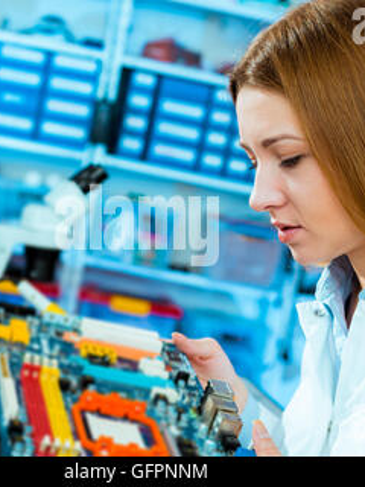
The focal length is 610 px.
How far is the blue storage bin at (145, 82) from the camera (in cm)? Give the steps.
Edges: (130, 81), (157, 81)
Physical size ≈ 10.8 cm
Apparent size = 157 - 130 = 27 px
Distance = focal length * physical size / apparent size = 610 * 10.8 / 27 = 244.0 cm
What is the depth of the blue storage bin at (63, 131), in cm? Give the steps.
Edges: (38, 129), (88, 137)
Physical size ≈ 20.4 cm
Apparent size = sqrt((88 - 38)^2 + (137 - 129)^2) = 51 px
Distance = focal length * physical size / apparent size = 610 * 20.4 / 51 = 244.0 cm
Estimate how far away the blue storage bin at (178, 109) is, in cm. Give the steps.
Edges: (157, 106), (205, 116)
Physical size ≈ 19.7 cm
Apparent size = sqrt((205 - 157)^2 + (116 - 106)^2) = 49 px
Distance = focal length * physical size / apparent size = 610 * 19.7 / 49 = 245.2 cm
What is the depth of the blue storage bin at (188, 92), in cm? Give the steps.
Edges: (159, 86), (211, 93)
Physical size ≈ 20.8 cm
Apparent size = sqrt((211 - 159)^2 + (93 - 86)^2) = 52 px
Distance = focal length * physical size / apparent size = 610 * 20.8 / 52 = 244.0 cm
